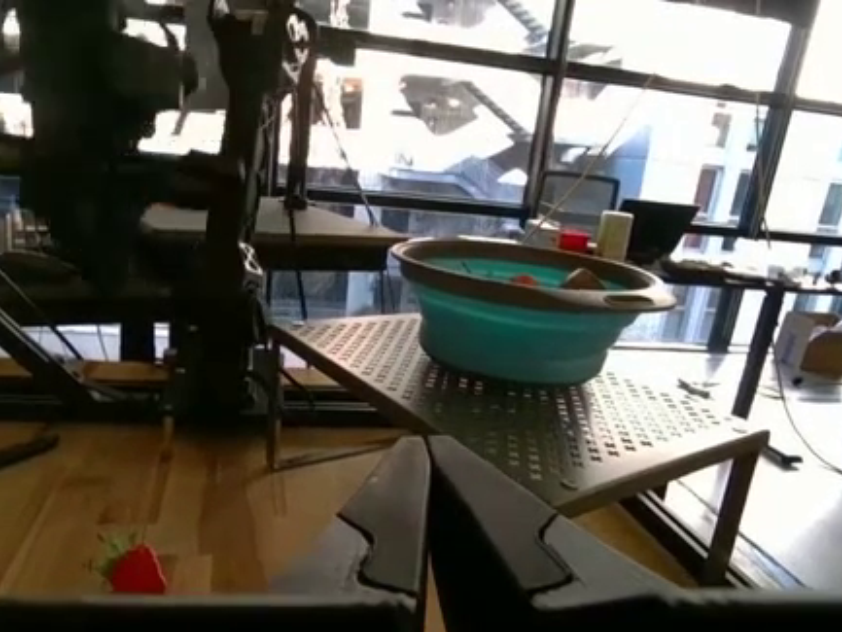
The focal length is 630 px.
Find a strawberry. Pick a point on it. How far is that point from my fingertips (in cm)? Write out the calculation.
Where the fingertips would meet: at (435, 455), depth: about 10.9 cm
Strawberry: at (131, 570), depth: about 39.6 cm
Ahead = object depth - fingertip depth = 39.6 - 10.9 = 28.7 cm
Right of the fingertips: about -16.4 cm
Down from the fingertips: about 12.2 cm
Total distance = sqrt(ahead^2 + right^2 + down^2) = sqrt(28.7^2 + (-16.4)^2 + 12.2^2) = 35.2 cm
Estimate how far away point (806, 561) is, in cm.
202.8
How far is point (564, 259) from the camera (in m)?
0.551
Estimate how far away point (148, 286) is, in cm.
93.2
